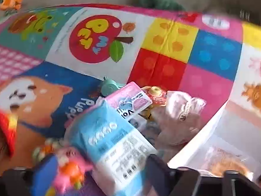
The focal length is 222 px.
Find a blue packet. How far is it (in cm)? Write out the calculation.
Pixel: (112, 142)
Endpoints: (94, 172), (145, 138)
Span in pixels = √((145 - 94)² + (172 - 138)²) = 61 px
Real span ≈ 6.6 cm
Distance = focal length · real span / span in pixels = 222 · 6.6 / 61 = 24.0 cm
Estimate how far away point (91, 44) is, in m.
0.472
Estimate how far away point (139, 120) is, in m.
0.325
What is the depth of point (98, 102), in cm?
27.4
